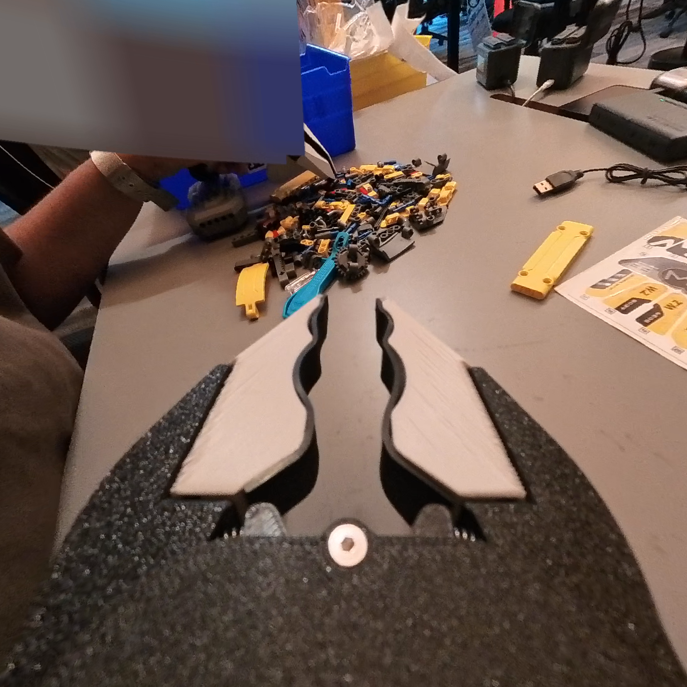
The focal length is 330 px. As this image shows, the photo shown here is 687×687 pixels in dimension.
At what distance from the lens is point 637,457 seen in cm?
15.5

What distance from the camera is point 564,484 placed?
0.212ft

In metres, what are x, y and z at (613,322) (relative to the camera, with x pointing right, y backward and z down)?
(0.169, -0.203, -0.014)

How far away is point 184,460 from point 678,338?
0.256 m

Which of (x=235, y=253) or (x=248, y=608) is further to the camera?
(x=235, y=253)

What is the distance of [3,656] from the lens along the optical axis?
0.534 ft

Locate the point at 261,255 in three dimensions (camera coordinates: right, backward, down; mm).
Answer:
(-77, -316, -83)

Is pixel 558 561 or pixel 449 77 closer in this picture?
pixel 558 561

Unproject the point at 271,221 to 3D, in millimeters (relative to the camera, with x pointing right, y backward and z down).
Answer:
(-81, -375, -139)

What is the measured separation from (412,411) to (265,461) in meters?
0.035

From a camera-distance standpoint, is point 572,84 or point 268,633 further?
point 572,84

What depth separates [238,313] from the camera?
0.951ft

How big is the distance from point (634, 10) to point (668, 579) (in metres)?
5.118

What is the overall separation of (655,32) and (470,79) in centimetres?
392.7

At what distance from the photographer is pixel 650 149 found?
30.1 cm

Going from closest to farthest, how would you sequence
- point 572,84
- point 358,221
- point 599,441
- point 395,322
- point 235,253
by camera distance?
1. point 395,322
2. point 599,441
3. point 358,221
4. point 235,253
5. point 572,84

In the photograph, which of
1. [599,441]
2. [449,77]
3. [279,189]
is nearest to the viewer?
[599,441]

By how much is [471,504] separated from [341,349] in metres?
0.179

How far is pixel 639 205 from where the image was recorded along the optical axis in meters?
0.267

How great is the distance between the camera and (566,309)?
0.712ft

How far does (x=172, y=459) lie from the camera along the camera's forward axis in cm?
7.1

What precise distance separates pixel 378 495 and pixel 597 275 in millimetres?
214

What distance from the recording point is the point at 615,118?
335mm
